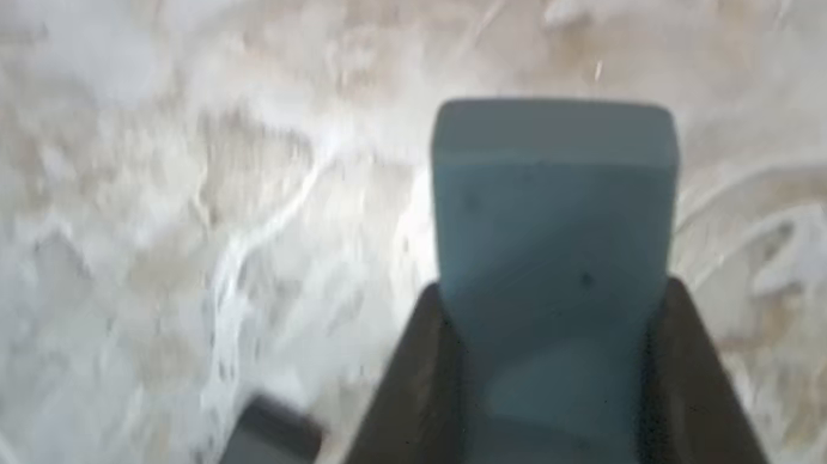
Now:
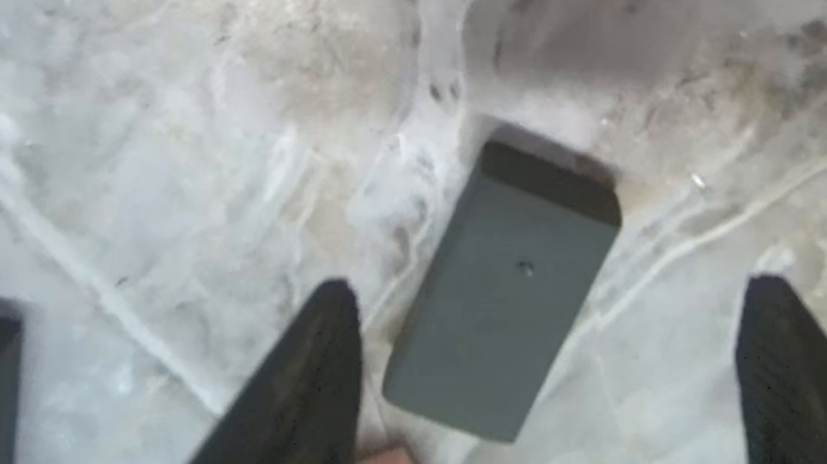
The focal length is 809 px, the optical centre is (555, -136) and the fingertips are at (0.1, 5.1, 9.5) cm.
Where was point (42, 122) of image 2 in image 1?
[6, 375]
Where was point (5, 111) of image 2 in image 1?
out of view
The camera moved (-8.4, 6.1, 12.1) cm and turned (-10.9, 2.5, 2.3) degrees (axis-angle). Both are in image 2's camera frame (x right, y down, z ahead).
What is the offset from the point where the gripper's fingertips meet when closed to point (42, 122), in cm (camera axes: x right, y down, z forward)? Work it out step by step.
Same point in image 1: (6, 375)
Lens distortion: small, but non-square pixels can throw off triangulation
Estimated depth ~ 13.2 cm
Right of the camera ~ -8.4 cm
Down from the camera ~ 3.9 cm
Offset = (right, down, depth) - fingertips = (-8.4, 3.9, 13.2) - (0.1, 5.1, 9.5) = (-8.5, -1.2, 3.7) cm
Between the fingers? no
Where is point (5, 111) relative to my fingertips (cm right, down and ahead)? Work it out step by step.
Same point in image 1: out of view, so can't triangulate
Estimated depth ~ 13.1 cm
Right of the camera ~ -8.9 cm
Down from the camera ~ 3.7 cm
Offset = (right, down, depth) - fingertips = (-8.9, 3.7, 13.1) - (0.1, 5.1, 9.5) = (-9.0, -1.4, 3.6) cm
Between the fingers? no
